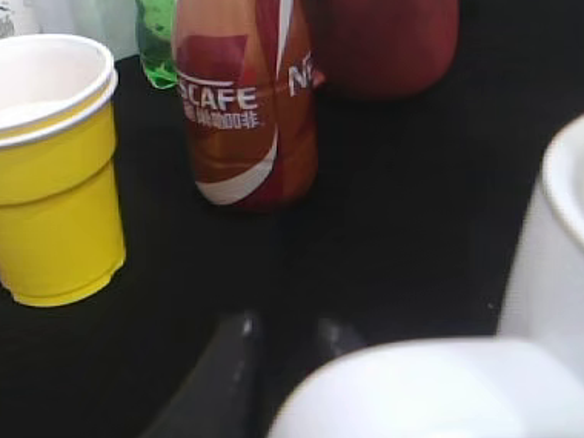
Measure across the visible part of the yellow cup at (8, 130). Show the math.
Real size ~ 9.7 cm
Opposite edges: (5, 38), (16, 301)
Size in the image = sqrt((16 - 5)**2 + (301 - 38)**2) = 263 px
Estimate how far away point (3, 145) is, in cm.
23.2
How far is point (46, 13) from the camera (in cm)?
42.1
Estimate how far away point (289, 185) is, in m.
0.30
